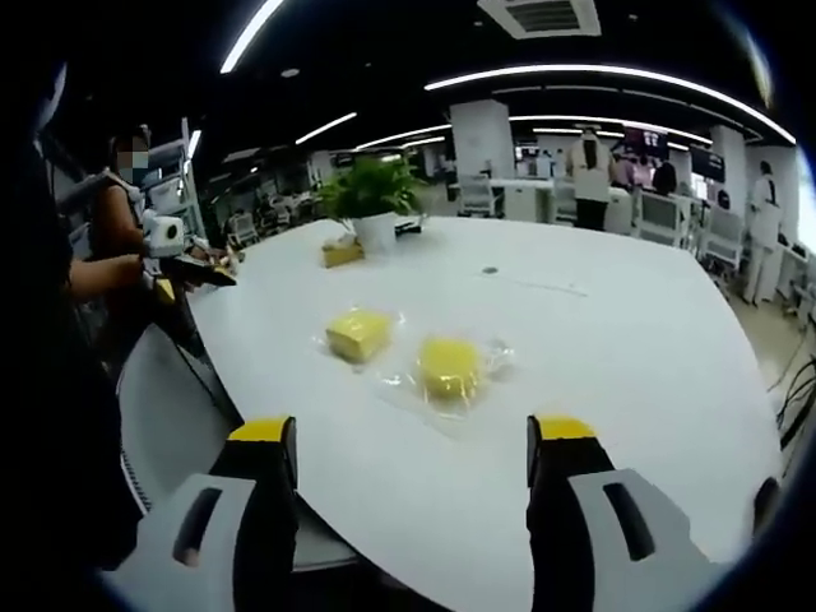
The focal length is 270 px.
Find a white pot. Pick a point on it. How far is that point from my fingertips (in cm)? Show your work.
Where the fingertips would meet: at (433, 411), depth ≈ 12.8 cm
White pot: at (375, 232), depth ≈ 86.9 cm
Forward = object depth - fingertip depth = 86.9 - 12.8 = 74.1 cm
Right of the fingertips ≈ -12.8 cm
Down from the fingertips ≈ -28.3 cm
Total distance = sqrt(forward^2 + right^2 + down^2) = sqrt(74.1^2 + (-12.8)^2 + (-28.3)^2) = 80.3 cm
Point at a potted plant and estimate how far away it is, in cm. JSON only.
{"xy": [366, 196], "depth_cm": 80.0}
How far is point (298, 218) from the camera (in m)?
5.340
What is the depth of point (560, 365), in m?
0.325
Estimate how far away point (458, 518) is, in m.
0.178
